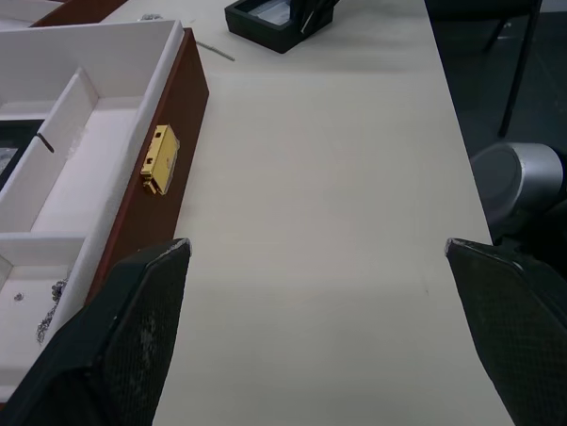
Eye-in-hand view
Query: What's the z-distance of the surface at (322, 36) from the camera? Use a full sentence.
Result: Along the camera's viewing axis, the surface at (322, 36) is 312 mm out.
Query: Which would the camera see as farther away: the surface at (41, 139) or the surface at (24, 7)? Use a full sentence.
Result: Seen from the camera, of the surface at (41, 139) and the surface at (24, 7) the further one is the surface at (24, 7).
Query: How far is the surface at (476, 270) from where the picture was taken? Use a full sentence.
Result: The surface at (476, 270) lies at roughly 86 mm from the camera.
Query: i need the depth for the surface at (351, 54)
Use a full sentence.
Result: From the lens, the surface at (351, 54) is about 292 mm away.
